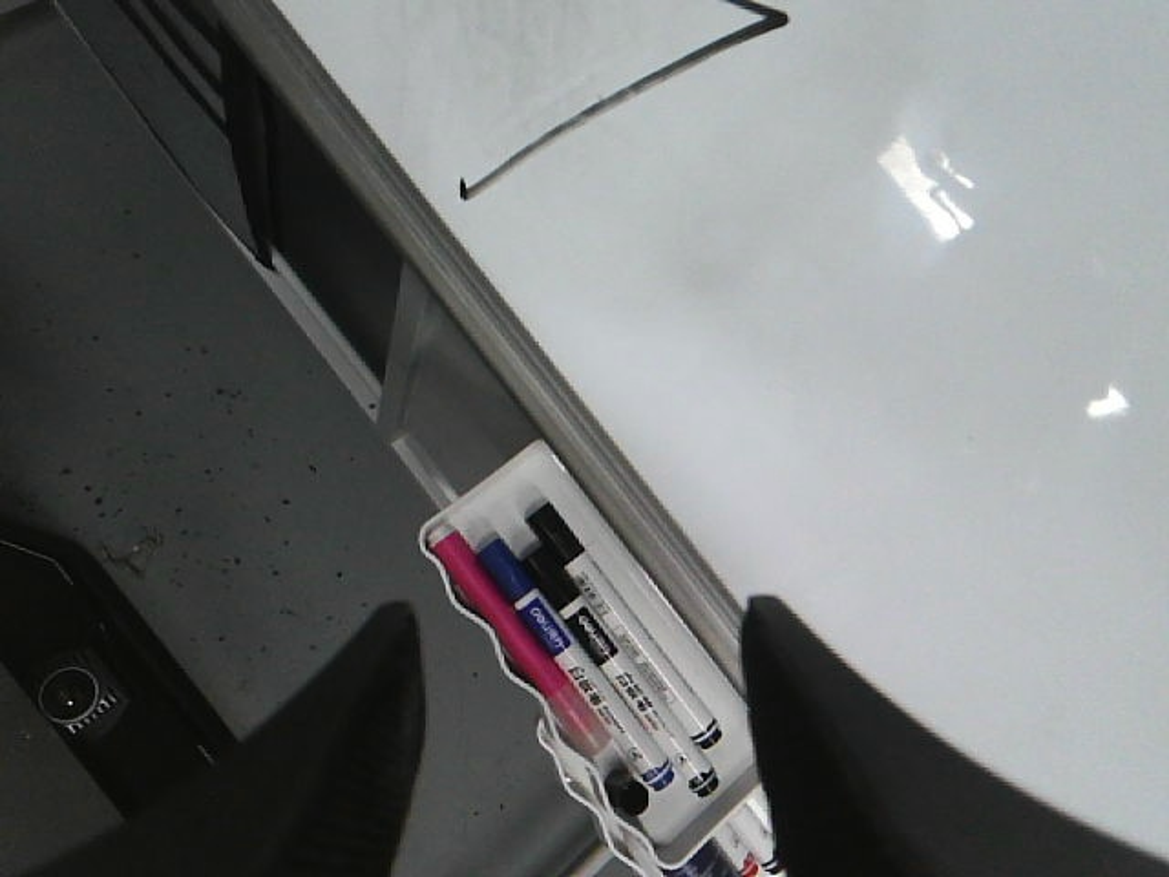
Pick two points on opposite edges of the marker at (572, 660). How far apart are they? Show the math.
Real size ≈ 14.2 cm
Opposite edges: (485, 547), (666, 784)
Size in pixels = √((666 - 485)² + (784 - 547)²) = 298 px
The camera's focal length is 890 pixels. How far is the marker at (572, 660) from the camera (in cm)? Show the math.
Depth = focal length × real size / size in pixels = 890 × 14.2 / 298 = 42.4 cm
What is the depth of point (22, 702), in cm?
76.1
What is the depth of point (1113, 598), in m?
0.249
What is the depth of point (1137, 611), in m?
0.247
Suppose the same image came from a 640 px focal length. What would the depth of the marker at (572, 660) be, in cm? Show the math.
Depth = focal length × real size / size in pixels = 640 × 14.2 / 298 = 30.5 cm
